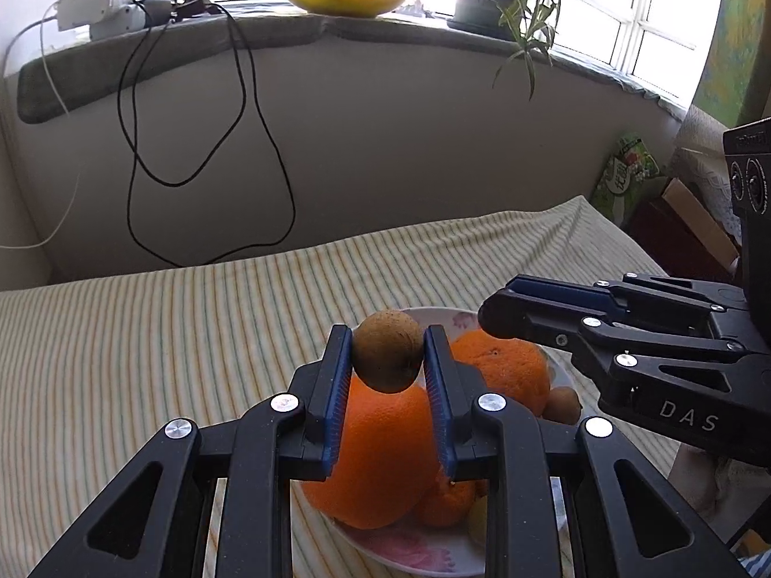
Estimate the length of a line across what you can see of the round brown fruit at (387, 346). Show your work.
Physical size ≈ 2.8 cm
Opposite edges: (387, 309), (387, 394)
Size in pixels = 394 − 309 = 85 px
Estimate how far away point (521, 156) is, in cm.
63.6
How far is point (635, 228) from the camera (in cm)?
74.6
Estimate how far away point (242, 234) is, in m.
0.497
